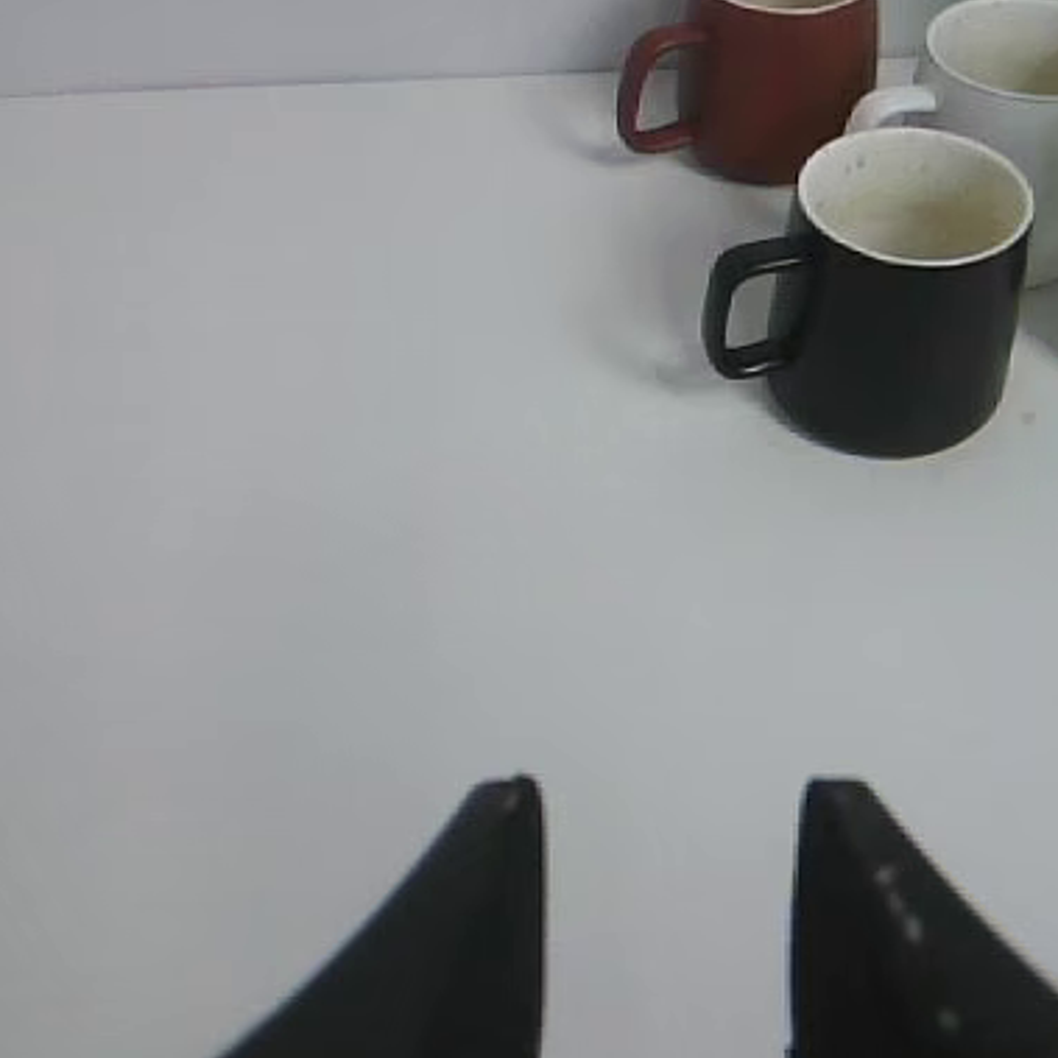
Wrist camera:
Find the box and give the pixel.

I can't see the box here.

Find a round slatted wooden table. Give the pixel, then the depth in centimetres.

I can't find the round slatted wooden table in this picture.

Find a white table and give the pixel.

column 163, row 506

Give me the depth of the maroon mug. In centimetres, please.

57.3 centimeters from the camera.

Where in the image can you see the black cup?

column 891, row 294

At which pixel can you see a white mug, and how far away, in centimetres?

column 1025, row 115, 51.8 centimeters

